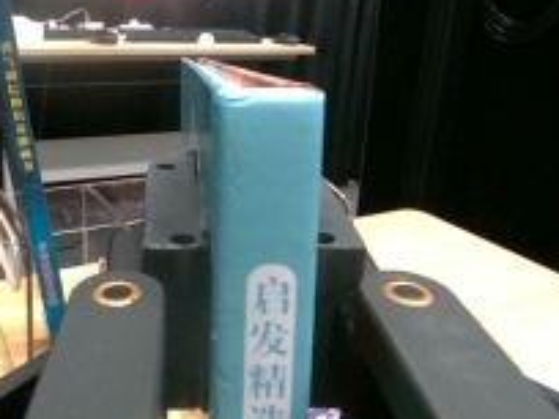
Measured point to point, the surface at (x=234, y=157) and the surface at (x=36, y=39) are 157 centimeters apart.
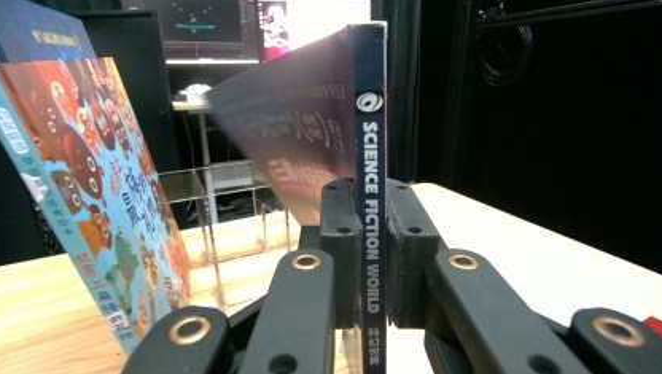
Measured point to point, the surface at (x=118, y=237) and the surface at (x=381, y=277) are 20 centimeters apart.
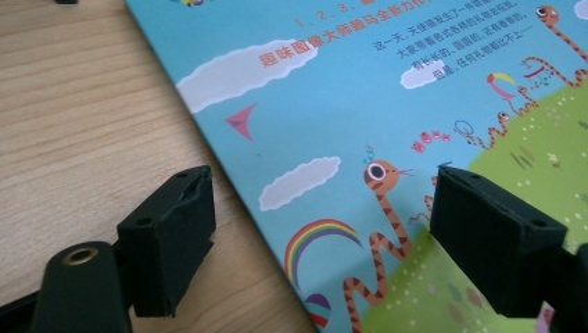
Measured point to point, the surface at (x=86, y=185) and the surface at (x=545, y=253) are 12 centimeters apart.
